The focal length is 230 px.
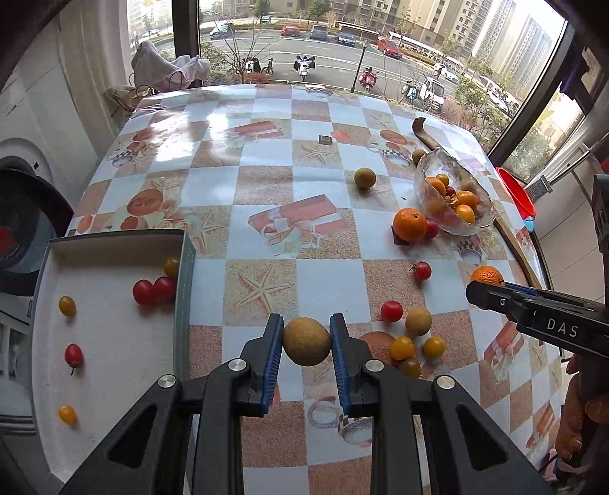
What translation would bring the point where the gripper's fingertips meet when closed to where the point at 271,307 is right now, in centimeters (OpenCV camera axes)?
(-3.0, 0.6, 6.9)

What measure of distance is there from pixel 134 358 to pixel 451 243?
374mm

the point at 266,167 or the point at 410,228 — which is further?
the point at 266,167

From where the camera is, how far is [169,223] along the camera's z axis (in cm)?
22.0

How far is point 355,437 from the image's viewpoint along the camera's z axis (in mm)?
156

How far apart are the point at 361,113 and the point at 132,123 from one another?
1.430ft

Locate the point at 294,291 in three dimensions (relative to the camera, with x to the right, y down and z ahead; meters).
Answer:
(-0.011, 0.028, 0.208)

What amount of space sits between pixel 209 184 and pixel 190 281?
0.123m

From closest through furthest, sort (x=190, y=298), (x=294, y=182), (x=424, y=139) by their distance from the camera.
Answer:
(x=190, y=298), (x=294, y=182), (x=424, y=139)

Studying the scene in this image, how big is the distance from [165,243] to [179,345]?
0.098 metres

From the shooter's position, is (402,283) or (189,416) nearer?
(189,416)

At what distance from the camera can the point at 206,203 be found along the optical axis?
9.35 inches

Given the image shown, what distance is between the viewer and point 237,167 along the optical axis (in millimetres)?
266

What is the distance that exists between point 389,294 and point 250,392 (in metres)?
0.183

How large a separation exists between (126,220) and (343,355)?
0.897ft

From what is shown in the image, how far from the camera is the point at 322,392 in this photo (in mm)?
173

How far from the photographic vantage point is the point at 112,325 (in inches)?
6.33

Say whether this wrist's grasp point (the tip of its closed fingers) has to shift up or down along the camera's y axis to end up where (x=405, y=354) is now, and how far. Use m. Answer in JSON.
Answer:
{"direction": "down", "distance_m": 0.046}

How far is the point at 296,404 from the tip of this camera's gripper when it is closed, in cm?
9.0

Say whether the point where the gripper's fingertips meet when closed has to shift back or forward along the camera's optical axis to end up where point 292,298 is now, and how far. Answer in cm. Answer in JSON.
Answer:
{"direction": "forward", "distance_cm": 7.5}

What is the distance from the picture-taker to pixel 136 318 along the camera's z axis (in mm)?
170

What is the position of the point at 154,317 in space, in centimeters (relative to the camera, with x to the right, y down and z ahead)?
(-13.7, 5.1, 17.5)

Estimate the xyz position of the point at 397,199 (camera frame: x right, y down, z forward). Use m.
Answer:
(0.117, -0.079, 0.279)

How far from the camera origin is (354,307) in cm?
21.0

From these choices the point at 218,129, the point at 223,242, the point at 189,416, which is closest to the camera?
the point at 189,416

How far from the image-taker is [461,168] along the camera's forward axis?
0.273 m

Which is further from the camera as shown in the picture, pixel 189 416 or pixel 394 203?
pixel 394 203
